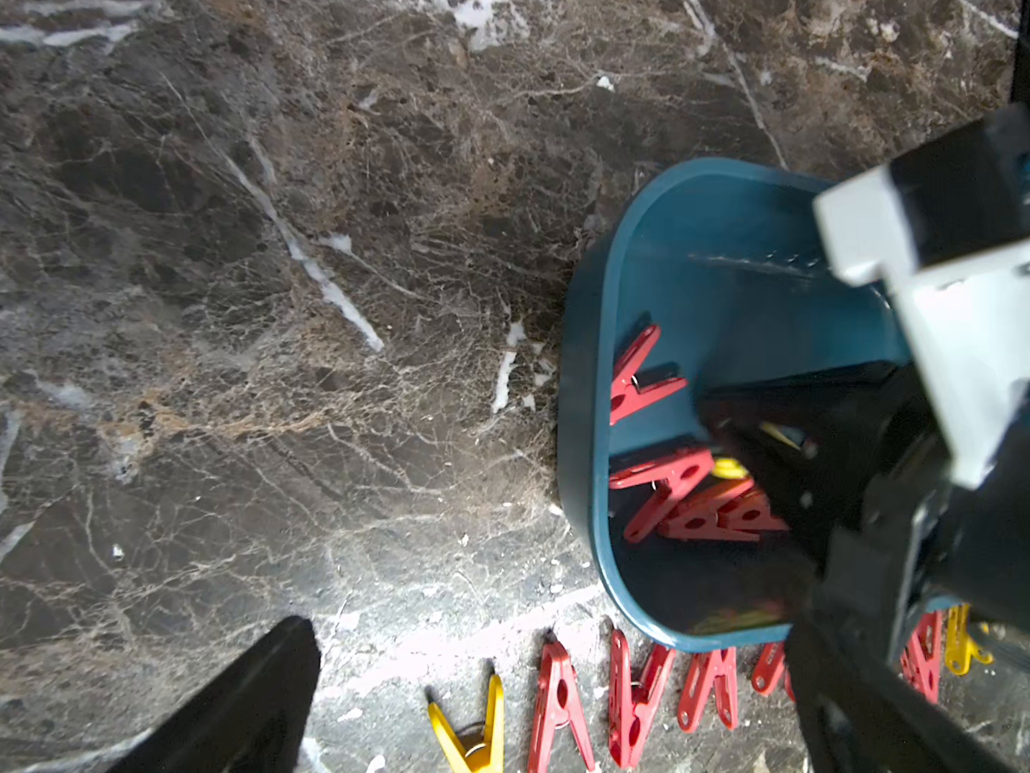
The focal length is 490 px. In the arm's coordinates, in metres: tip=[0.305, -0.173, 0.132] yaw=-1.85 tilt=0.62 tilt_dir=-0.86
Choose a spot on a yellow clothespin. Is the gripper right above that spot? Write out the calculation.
Yellow clothespin: pixel (479, 766)
Going straight down, the gripper lands at: (444, 499)
Offset right in the picture ≈ 0.015 m
Offset up in the picture ≈ -0.102 m
Picture right, in the arm's axes = (cos(yaw), sin(yaw)) = (cos(-1.85), sin(-1.85)) = (-0.276, -0.961)
Picture up, in the arm's axes = (-sin(yaw), cos(yaw)) = (0.961, -0.276)
Move = offset right · picture right + offset up · picture up = 0.015 · (-0.276, -0.961) + (-0.102) · (0.961, -0.276) = (-0.102, 0.014) m
Target = tip + move = (0.305, -0.173) + (-0.102, 0.014) = (0.203, -0.159) m
Distance to move = √((-0.102)² + 0.014²) = 0.103 m
Lined up (within 0.02 m)? 0.103 ≥ 0.02, so no
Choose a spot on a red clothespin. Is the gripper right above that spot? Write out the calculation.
Red clothespin: pixel (560, 703)
Going straight down, the gripper lands at: (444, 499)
Offset right in the picture ≈ 0.050 m
Offset up in the picture ≈ -0.085 m
Picture right, in the arm's axes = (cos(yaw), sin(yaw)) = (cos(-1.85), sin(-1.85)) = (-0.276, -0.961)
Picture up, in the arm's axes = (-sin(yaw), cos(yaw)) = (0.961, -0.276)
Move = offset right · picture right + offset up · picture up = 0.050 · (-0.276, -0.961) + (-0.085) · (0.961, -0.276) = (-0.095, -0.025) m
Target = tip + move = (0.305, -0.173) + (-0.095, -0.025) = (0.210, -0.198) m
Distance to move = √((-0.095)² + (-0.025)²) = 0.098 m
Lined up (within 0.02 m)? 0.098 ≥ 0.02, so no
